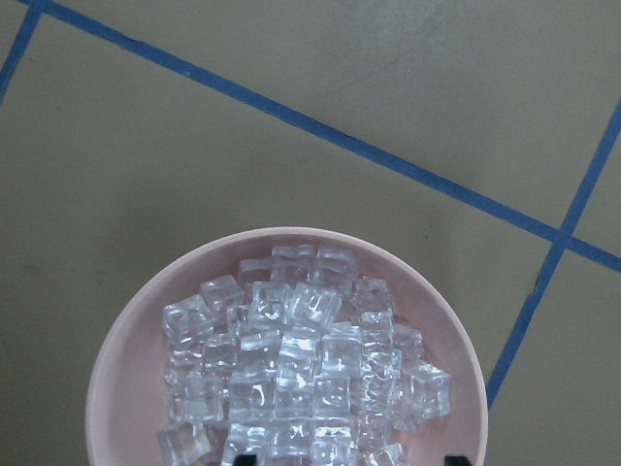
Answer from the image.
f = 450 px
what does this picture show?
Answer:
a pale pink round container filled with clear, ice-like cubes sits on a grayish-brown surface crossed by blue lines.
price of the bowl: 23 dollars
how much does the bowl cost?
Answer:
the bowl costs 23 dollars.
What's the distance from my viewpoint to the point at <364, 110>? Tell me briefly.
Answer:
I'd say 31.6 cm.
I'd like the distance from the camera to the pink bowl at <122, 369>. Tell me briefly.
Answer:
Around 24.3 cm.
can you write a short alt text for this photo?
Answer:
clear cubes piled in a pale pink bowl on a surface with blue lines.
